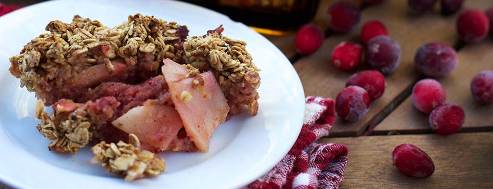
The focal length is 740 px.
range delta the bright red cranberry at (435, 59) minus the frozen cranberry at (413, 161) - 7.7 cm
the cooked apple slice at (196, 102) camera range - 29.4 cm
the cranberry apple crisp at (135, 89) or the surface at (423, 117) in front - the cranberry apple crisp at (135, 89)
the oat crumble topping at (127, 159) compared to the surface at (245, 14), nearer - the oat crumble topping at (127, 159)
camera-to-surface at (331, 68) distance - 40.8 cm
